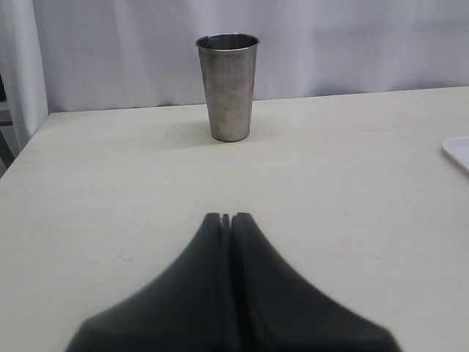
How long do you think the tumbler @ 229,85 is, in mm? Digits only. 159
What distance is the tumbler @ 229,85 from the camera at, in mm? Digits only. 493
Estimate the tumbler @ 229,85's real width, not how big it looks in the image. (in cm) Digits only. 7.1
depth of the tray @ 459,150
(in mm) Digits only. 504
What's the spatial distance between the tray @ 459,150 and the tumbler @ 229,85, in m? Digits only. 0.330
